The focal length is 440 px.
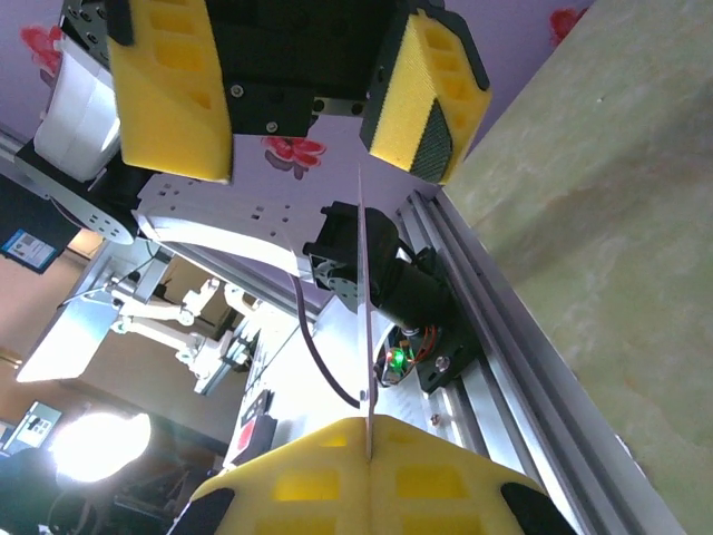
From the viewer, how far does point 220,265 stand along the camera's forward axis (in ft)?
2.532

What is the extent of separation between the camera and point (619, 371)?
0.255 m

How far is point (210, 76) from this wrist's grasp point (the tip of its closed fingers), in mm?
97

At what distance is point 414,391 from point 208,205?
10.67 inches

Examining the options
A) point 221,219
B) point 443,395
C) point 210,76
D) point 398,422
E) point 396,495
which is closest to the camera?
point 396,495

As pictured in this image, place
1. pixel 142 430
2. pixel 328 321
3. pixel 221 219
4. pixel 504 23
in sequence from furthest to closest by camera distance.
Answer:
pixel 142 430 > pixel 328 321 > pixel 504 23 > pixel 221 219

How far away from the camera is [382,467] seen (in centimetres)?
6.9

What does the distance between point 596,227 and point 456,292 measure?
0.155 m

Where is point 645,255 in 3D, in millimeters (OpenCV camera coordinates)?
(188, -8, 282)

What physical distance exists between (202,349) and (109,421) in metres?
0.364

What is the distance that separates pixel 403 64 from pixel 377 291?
0.268 metres

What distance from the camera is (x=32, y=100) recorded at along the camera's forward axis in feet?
2.168

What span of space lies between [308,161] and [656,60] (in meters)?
0.474

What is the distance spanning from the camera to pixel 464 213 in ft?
1.761

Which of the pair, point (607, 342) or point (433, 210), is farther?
point (433, 210)

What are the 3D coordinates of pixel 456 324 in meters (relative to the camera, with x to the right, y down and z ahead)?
(0.091, 0.053, 0.411)

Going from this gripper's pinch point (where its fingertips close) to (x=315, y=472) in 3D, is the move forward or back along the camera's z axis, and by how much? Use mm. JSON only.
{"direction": "back", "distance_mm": 22}

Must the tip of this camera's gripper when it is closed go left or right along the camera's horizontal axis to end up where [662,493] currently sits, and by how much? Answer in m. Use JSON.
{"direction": "right", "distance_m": 0.143}

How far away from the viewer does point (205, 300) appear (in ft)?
4.042

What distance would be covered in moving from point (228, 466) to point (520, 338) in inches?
20.39

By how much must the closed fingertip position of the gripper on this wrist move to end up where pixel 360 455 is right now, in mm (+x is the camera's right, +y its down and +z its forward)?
(-2, -5, -20)

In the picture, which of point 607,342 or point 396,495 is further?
point 607,342

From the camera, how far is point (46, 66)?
0.636 m

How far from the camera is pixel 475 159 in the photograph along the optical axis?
1.941ft

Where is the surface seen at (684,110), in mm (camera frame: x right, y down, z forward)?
(242, -117, 319)

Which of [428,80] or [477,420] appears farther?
[477,420]

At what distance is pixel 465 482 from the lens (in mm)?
66
